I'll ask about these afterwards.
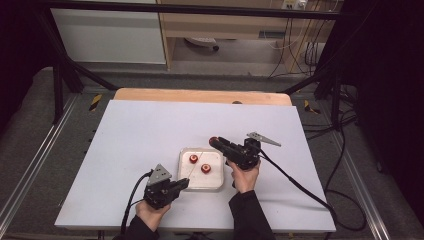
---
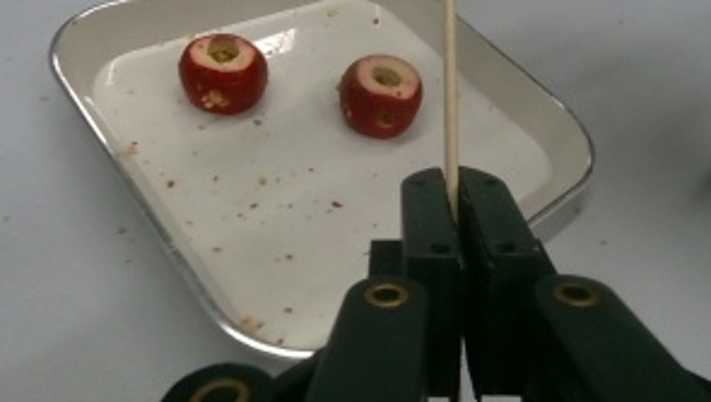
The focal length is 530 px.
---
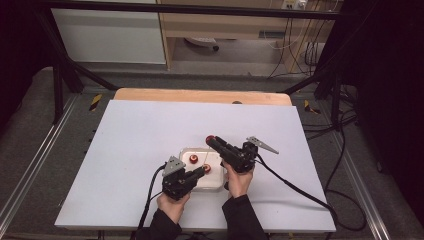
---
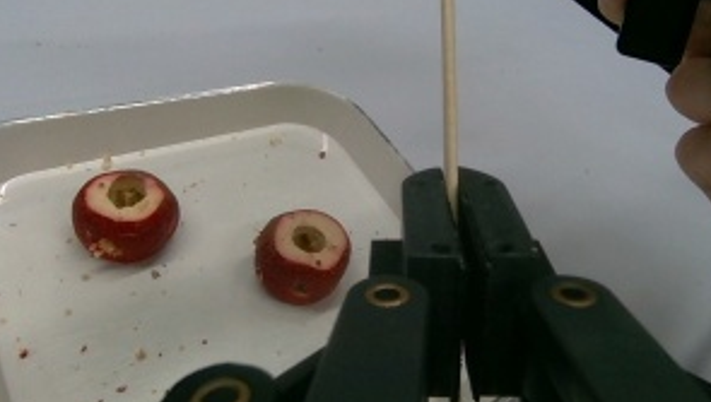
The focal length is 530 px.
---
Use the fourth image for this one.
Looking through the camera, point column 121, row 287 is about 16 centimeters away.
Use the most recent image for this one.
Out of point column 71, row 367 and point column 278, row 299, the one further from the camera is point column 278, row 299.
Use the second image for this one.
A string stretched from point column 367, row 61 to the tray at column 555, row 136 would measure 8 centimeters.
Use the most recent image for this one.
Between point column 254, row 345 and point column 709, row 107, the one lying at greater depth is point column 254, row 345.
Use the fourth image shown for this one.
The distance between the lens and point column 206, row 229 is 18 centimeters.
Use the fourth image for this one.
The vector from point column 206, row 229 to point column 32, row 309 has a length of 5 centimeters.
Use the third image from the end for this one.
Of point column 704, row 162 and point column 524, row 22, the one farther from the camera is point column 524, row 22.
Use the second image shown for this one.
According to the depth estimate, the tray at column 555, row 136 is 20 centimeters from the camera.
